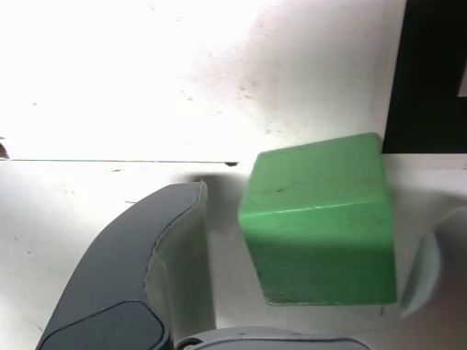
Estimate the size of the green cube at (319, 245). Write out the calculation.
Physical span ≈ 5.2 cm
Edge pixels: (304, 146), (329, 304)
Span in the image = sqrt((329 - 304)^2 + (304 - 146)^2) = 160 px
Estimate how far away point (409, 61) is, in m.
0.102
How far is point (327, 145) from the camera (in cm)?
11.9
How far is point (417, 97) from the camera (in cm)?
10.7
